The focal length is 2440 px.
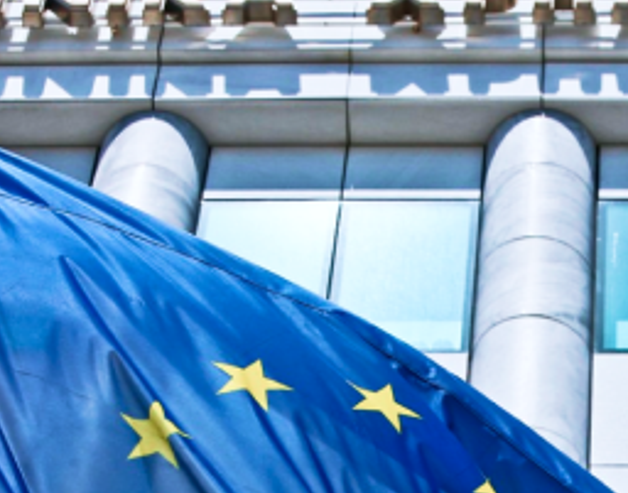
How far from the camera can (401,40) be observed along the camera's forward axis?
2854cm

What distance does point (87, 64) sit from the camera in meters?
28.8

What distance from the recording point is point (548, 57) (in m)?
28.4

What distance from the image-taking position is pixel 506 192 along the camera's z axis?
27.2m

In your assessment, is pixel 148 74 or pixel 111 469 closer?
pixel 111 469

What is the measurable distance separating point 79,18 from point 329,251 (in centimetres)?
437

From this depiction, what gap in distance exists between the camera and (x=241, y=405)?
1479 centimetres

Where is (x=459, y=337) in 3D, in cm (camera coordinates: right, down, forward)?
(156, 97, 2605)

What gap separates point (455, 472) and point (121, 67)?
14597 millimetres

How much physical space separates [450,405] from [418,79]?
13177mm

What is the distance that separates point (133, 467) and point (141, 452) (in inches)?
5.0

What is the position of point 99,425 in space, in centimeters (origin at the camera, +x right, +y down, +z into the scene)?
(-126, 105, 1442)

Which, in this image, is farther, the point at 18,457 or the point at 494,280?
the point at 494,280

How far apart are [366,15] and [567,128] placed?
2.80 m

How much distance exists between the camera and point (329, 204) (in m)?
27.8

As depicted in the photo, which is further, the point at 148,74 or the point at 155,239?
the point at 148,74

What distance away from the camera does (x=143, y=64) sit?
28.8 meters

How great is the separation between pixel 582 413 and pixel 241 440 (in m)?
10.4

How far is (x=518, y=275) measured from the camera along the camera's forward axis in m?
25.9

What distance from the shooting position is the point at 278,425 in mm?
14728

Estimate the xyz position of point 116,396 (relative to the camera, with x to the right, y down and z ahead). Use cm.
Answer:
(-118, 89, 1465)
